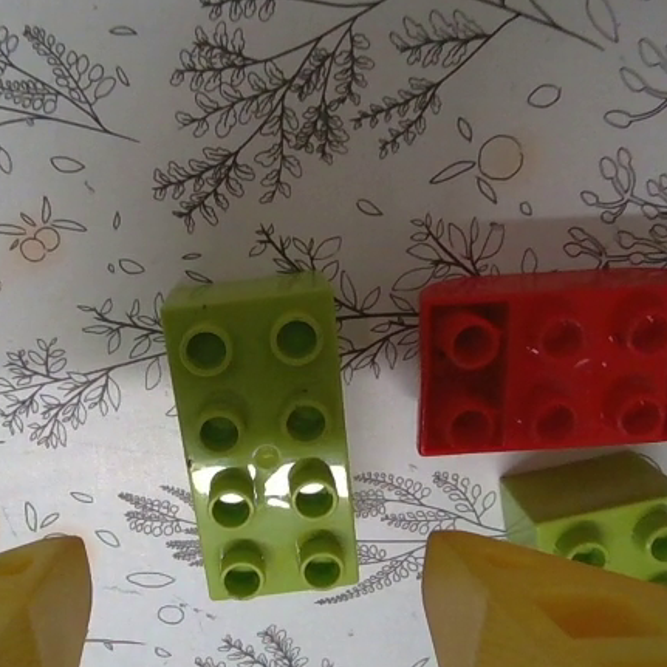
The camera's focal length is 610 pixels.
**Suppose someone rolled the red brick at x=579, y=362 directly at the lime-green brick at x=260, y=435. Would it head toward the left or right of the photo?**
left

**For someone standing behind the camera and facing the same way, is the lime-green brick at x=260, y=435 to their left or right of the red brick at x=579, y=362?**
left

